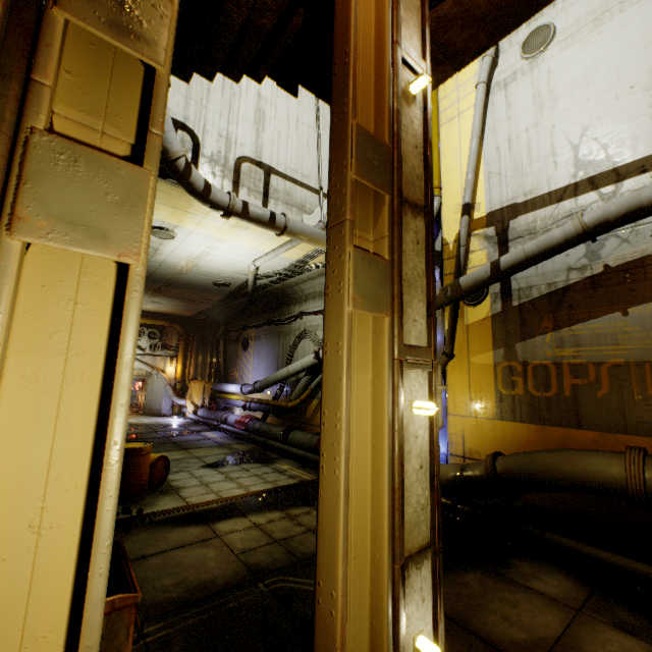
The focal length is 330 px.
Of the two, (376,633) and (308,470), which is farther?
(308,470)

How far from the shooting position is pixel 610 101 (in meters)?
7.07

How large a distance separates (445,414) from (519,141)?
7.66 metres

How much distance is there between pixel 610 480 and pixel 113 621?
273 inches

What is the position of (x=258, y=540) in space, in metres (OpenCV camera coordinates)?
(-1.19, 3.76, 5.72)

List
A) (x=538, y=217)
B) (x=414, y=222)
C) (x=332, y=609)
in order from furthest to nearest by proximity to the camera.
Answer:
(x=538, y=217) → (x=414, y=222) → (x=332, y=609)

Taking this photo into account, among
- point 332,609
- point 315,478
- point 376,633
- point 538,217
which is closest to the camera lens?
point 332,609

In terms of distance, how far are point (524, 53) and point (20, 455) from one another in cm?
1247

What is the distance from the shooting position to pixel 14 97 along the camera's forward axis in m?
1.36

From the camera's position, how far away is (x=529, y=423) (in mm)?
7516

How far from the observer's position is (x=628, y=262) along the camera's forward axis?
652 cm

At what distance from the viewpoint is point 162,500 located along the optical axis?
24.2ft

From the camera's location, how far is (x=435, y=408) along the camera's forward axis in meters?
2.65

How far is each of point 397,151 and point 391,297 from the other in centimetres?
138

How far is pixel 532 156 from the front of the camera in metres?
8.20

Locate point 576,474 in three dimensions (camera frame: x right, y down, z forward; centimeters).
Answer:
(440, 261, 574)

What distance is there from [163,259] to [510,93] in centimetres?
1238

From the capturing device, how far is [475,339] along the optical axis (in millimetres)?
8750

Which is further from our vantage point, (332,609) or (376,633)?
(376,633)

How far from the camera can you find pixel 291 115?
384 inches

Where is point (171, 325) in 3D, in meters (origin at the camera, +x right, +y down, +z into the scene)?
(-11.08, -0.04, 23.41)

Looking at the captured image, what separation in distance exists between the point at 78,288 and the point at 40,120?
0.69 m
